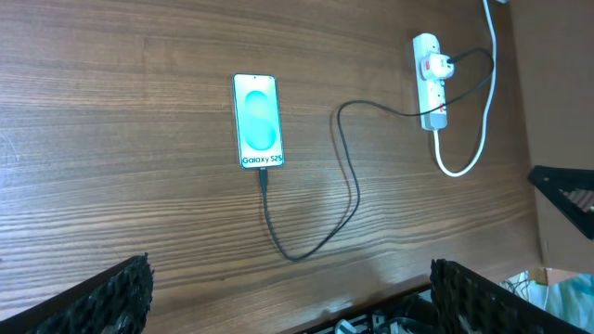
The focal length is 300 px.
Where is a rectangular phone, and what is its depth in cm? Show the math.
Pixel: (254, 87)
Edge pixels: (253, 74), (262, 166)
Size in the image = √((262 − 253)² + (166 − 74)²) = 92 px
Physical size ≈ 14.4 cm
Distance = focal length × physical size ÷ size in the image = 300 × 14.4 ÷ 92 = 47.0 cm
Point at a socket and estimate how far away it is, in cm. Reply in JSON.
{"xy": [425, 44], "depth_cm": 63.6}
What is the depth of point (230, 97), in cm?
45.6
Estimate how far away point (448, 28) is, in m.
0.720
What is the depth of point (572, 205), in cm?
28.0
